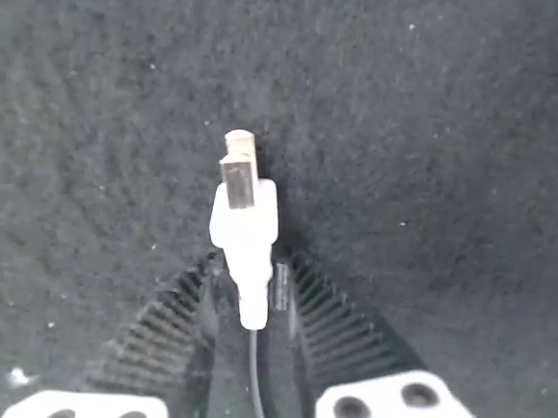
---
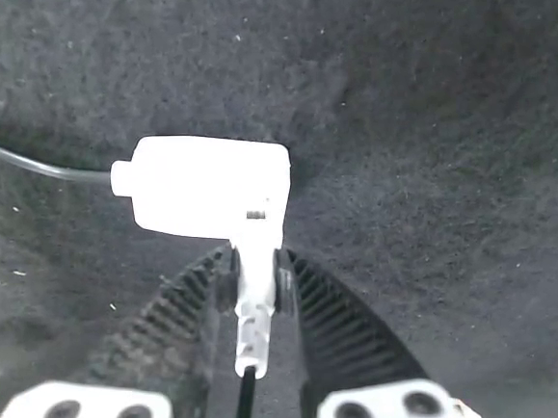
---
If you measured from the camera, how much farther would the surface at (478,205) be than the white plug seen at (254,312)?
Approximately 4.8 cm.
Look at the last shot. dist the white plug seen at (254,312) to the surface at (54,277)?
approx 11.2 cm
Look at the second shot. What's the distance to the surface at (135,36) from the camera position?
That's 12.1 cm.
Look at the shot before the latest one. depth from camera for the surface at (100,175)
10.7 cm or so.
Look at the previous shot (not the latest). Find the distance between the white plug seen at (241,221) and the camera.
The white plug seen at (241,221) sits about 9.9 cm away.
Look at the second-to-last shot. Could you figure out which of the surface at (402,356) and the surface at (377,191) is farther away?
I think the surface at (377,191).
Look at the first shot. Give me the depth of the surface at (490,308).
The depth is 12.0 cm.
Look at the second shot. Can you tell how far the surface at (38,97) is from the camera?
It's roughly 13.3 cm from the lens.
